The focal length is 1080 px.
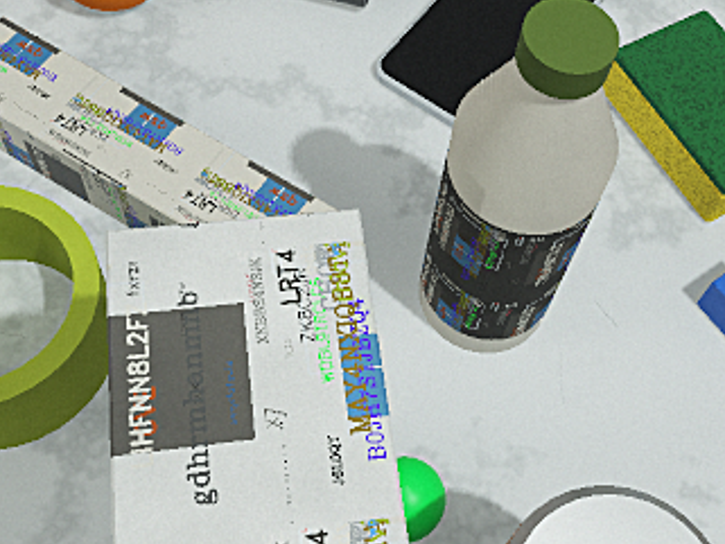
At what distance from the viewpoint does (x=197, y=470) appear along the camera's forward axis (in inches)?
9.48

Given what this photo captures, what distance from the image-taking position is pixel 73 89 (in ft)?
1.565

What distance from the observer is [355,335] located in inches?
10.11

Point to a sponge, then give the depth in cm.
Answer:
(708,116), 49.5 cm

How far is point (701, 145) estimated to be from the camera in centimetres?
48.7

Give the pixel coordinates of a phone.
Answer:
(488,12)

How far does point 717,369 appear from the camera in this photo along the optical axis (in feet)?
1.550

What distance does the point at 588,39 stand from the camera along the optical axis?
0.320 meters

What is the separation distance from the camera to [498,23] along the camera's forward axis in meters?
0.544

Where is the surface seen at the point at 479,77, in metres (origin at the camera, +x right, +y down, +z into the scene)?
(0.059, -0.097, 0.528)

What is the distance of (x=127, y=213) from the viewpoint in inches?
18.74

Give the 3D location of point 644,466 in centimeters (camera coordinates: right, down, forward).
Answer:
(12.0, 8.2, 45.1)

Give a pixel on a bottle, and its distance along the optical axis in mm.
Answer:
(522, 179), 351 mm
